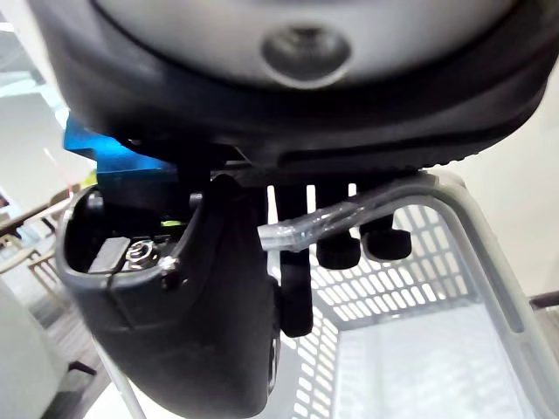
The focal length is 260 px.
distance from camera to the spot at <202, 192>? approx. 65 millimetres
What's the distance to the spot at <264, 368> from the camera position? approx. 81 millimetres
Could you tell me how far apart the spot at <520, 88> and the spot at <202, 192> really are? approx. 68 millimetres
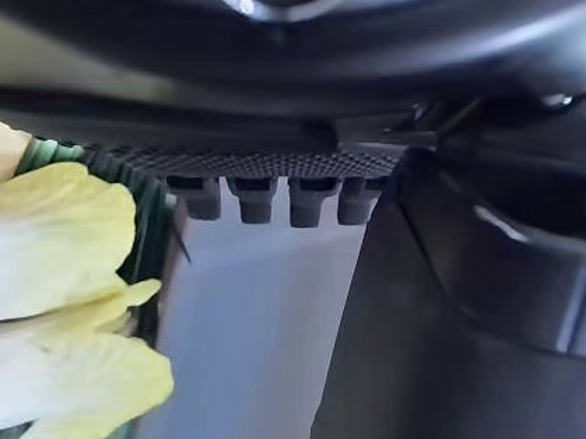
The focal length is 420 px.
distance from camera to the spot at <3, 414>? approx. 276 millimetres
What's the distance to the spot at <358, 168> from the camera position? approx. 87 millimetres
Could you tell me how far apart the spot at <58, 206> and the spot at <540, 270> really are? approx. 334 millimetres
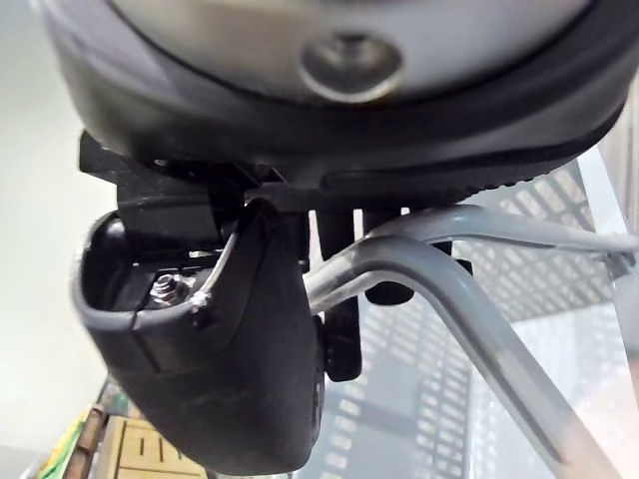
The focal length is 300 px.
distance from camera to the spot at <333, 296>? approx. 98 millimetres
What's the distance to the spot at <167, 283> from the camera position? approx. 55 millimetres
Could you tell me how far apart the spot at <133, 359> and the spot at <267, 190> really are? approx. 45 millimetres
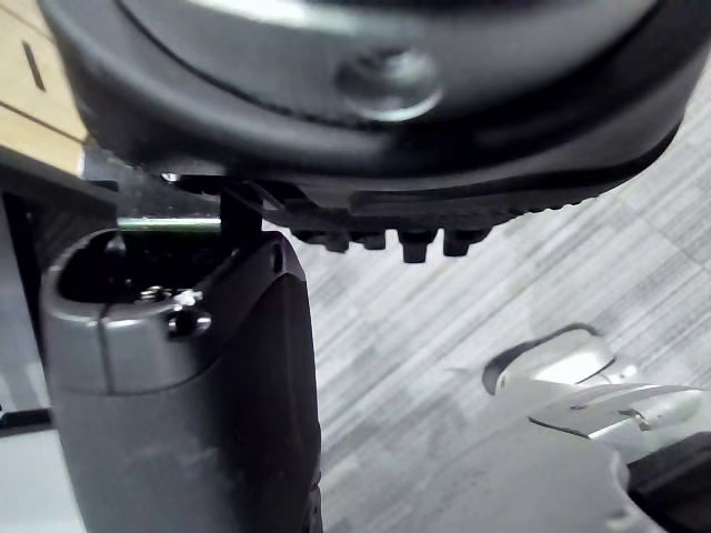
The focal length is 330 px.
distance from camera to the spot at <587, 274>? approx. 543 millimetres
What's the distance to the spot at <649, 331> from the camera position? approx. 517 millimetres
Could you tell me how far apart the spot at <527, 488> and the spot at <587, 274> really are? approx. 483 millimetres
